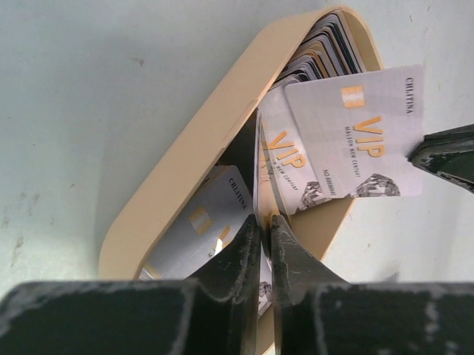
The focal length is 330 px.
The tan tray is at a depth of 128 mm.
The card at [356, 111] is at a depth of 141 mm.
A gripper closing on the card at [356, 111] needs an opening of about 53 mm.
